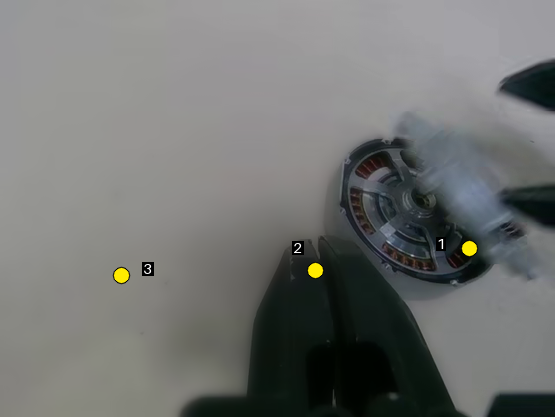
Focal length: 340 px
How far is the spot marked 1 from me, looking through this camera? 16.7 cm
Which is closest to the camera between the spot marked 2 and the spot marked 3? The spot marked 2
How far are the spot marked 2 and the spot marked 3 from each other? 11.3 cm
